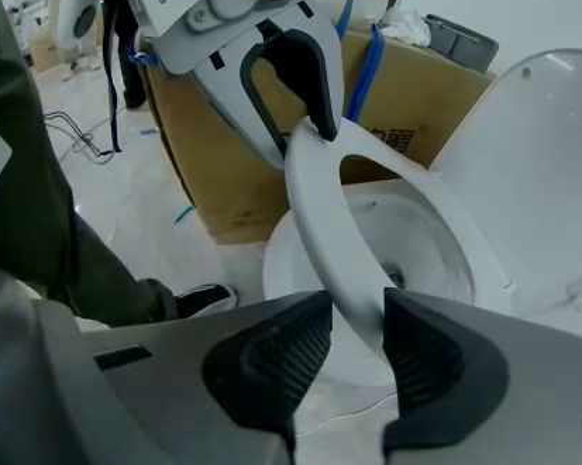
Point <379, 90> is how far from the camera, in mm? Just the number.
335
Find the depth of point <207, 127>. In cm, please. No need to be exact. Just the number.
37
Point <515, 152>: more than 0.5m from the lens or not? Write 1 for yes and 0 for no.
0
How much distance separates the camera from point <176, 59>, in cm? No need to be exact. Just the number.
10
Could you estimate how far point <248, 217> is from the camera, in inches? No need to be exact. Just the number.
26
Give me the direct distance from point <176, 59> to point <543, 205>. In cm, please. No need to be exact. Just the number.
49
